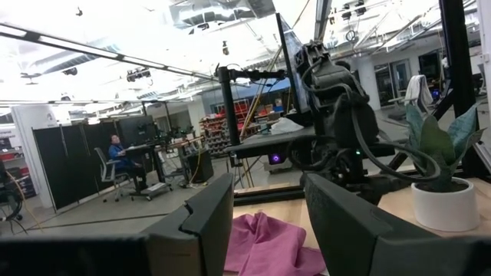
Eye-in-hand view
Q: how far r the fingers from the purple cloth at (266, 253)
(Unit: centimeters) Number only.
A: 40.7
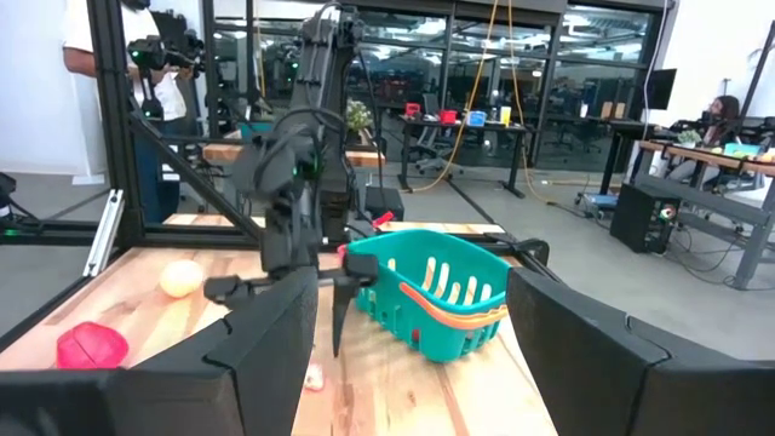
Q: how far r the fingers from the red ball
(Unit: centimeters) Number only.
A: 42.1
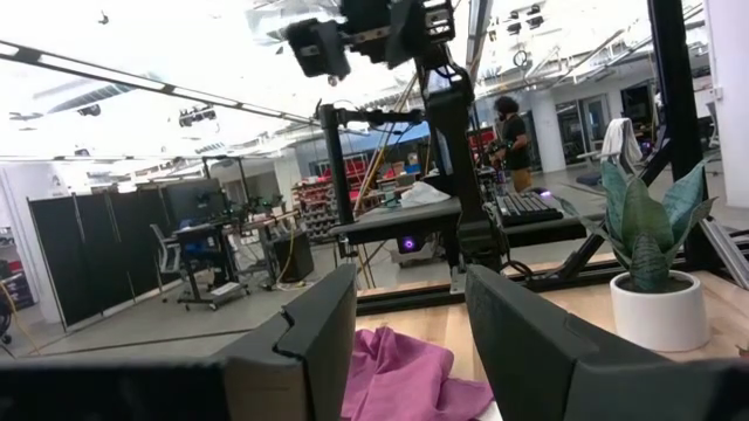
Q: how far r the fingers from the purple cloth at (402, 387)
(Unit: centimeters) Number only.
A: 40.6
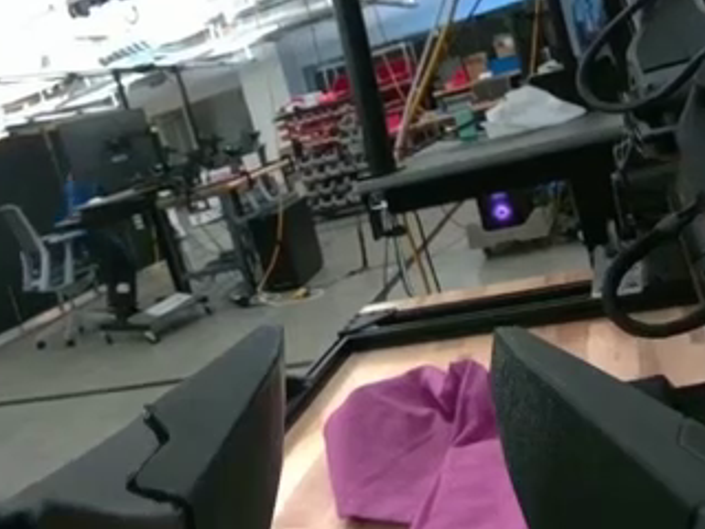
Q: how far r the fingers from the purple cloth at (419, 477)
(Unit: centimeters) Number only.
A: 42.8
